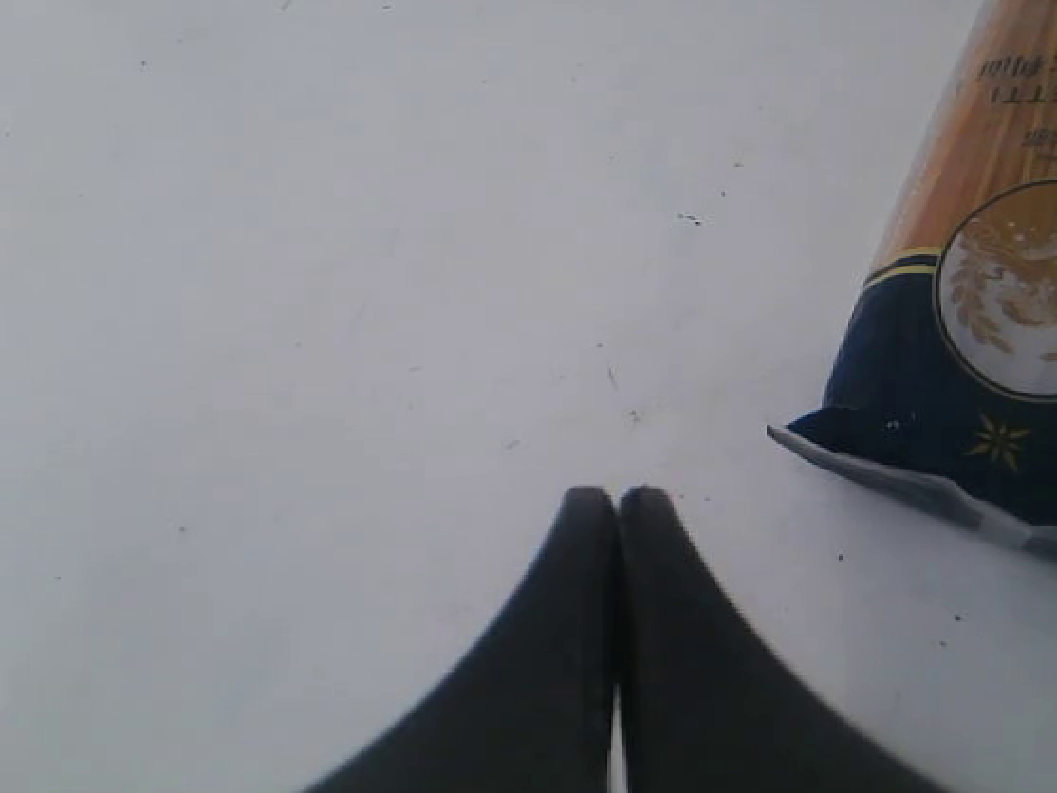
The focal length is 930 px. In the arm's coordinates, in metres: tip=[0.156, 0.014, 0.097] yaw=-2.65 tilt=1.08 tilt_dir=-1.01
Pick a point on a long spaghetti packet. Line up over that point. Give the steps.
Long spaghetti packet: at (1056, 253)
Spot straight below the gripper: (676, 789)
Error right in the picture ≈ 0.108 m
Error up in the picture ≈ 0.120 m
Picture right, in the arm's axes = (cos(yaw), sin(yaw)) = (cos(-2.65), sin(-2.65)) = (-0.882, -0.472)
Picture up, in the arm's axes = (-sin(yaw), cos(yaw)) = (0.472, -0.882)
Move = error right × picture right + error up × picture up = 0.108 × (-0.882, -0.472) + 0.120 × (0.472, -0.882) = (-0.039, -0.157) m
New position = tip + move = (0.156, 0.014) + (-0.039, -0.157) = (0.117, -0.143) m
Length of the move = √((-0.039)² + (-0.157)²) = 0.162 m
Lined up already (within 0.02 m)? 0.162 ≥ 0.02, so no
